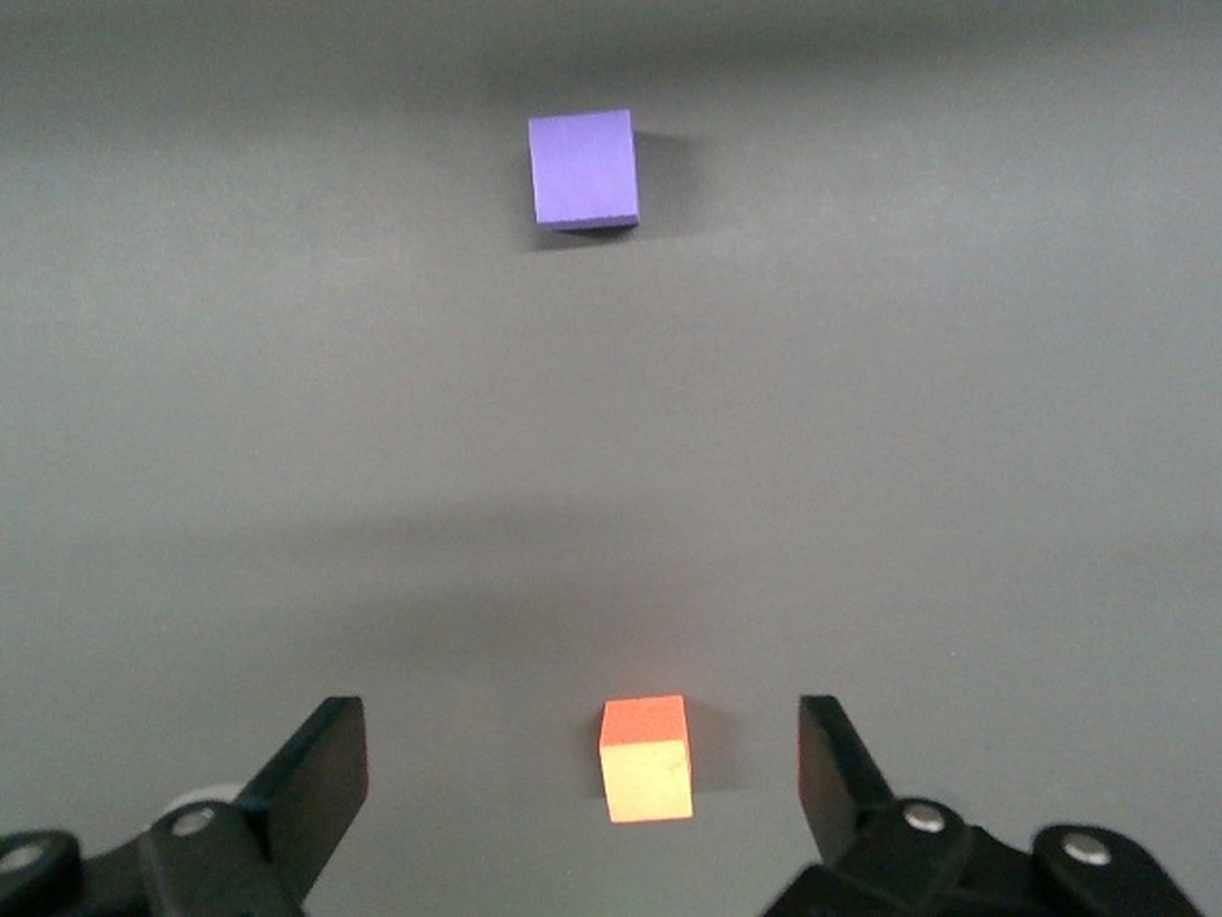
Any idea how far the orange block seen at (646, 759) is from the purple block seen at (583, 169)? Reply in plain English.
As the crow flies, the orange block seen at (646, 759) to the purple block seen at (583, 169) is 400 mm.
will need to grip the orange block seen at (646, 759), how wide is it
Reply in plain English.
The real width of the orange block seen at (646, 759) is roughly 64 mm.
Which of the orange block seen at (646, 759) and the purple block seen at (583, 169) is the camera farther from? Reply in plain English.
Of the orange block seen at (646, 759) and the purple block seen at (583, 169), the one farther from the camera is the orange block.
